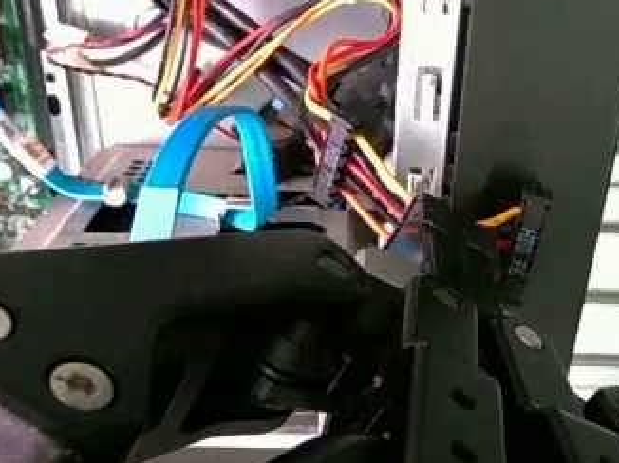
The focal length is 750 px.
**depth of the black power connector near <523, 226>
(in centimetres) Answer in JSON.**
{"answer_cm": 15.3}

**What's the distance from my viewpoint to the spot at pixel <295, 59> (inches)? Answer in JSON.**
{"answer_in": 10.3}

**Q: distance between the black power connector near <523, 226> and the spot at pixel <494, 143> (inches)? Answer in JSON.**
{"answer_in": 0.8}

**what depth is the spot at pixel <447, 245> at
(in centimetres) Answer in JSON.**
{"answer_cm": 14.8}

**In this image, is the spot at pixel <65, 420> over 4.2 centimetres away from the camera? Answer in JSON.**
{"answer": true}

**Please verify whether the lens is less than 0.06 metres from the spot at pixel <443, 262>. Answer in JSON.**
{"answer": false}

